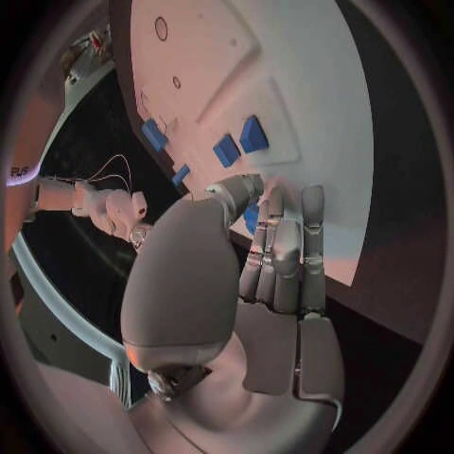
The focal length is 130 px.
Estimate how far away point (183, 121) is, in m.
0.156
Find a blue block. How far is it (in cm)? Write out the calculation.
Pixel: (253, 137)
Opposite edges: (245, 123), (258, 150)
Apparent size = √((258 - 245)² + (150 - 123)²) = 30 px
Actual size ≈ 2.0 cm
Depth = focal length × actual size / apparent size = 130 × 2.0 / 30 = 8.7 cm
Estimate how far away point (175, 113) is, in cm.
15.1
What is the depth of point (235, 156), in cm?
11.9
